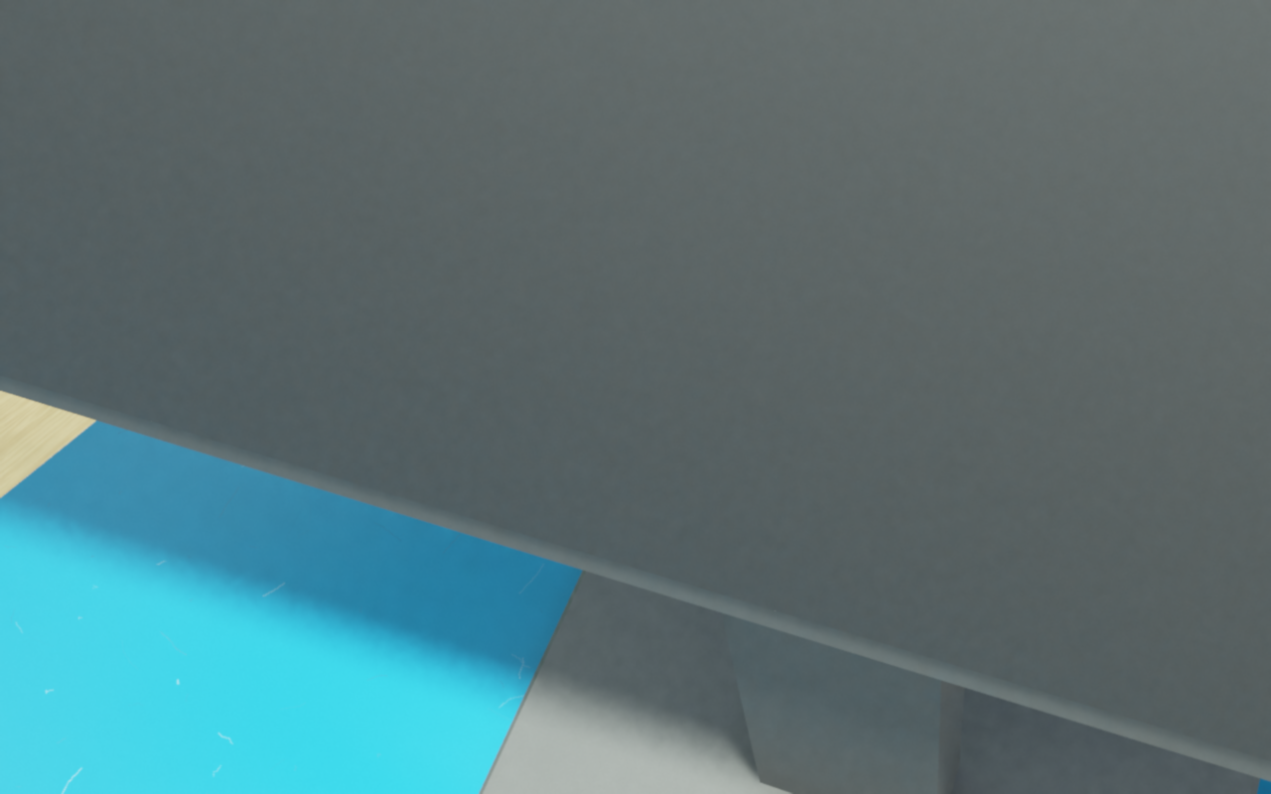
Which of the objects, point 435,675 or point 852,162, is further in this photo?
point 435,675

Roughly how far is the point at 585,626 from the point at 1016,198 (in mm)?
335

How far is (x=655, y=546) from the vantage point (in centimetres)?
34.2

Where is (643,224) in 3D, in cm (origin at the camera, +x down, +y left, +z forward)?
(-2.7, -0.1, 24.4)

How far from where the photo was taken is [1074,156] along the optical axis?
0.643 ft

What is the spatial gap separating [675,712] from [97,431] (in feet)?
0.857

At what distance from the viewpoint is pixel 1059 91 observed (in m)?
0.188

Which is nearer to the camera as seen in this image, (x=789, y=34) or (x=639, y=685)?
(x=789, y=34)

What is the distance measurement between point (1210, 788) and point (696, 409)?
259 mm

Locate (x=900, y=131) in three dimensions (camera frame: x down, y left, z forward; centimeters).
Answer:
(-3.5, -3.4, 20.5)

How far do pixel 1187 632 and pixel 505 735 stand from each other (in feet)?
0.883

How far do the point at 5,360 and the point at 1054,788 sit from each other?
0.319 m

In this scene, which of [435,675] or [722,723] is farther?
[435,675]

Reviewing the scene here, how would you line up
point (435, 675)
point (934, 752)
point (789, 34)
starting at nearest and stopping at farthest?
point (789, 34) < point (934, 752) < point (435, 675)

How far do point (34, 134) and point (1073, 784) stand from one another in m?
0.339

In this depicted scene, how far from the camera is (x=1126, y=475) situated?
0.249 metres

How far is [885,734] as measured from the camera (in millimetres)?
407

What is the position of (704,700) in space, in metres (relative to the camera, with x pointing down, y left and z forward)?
(0.096, -0.022, 0.497)

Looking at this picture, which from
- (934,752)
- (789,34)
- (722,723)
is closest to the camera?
(789,34)

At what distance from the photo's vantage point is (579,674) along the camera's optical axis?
50.9 cm

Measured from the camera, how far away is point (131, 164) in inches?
11.53

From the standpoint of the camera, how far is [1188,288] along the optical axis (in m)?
0.208

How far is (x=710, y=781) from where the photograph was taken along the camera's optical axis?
1.581ft
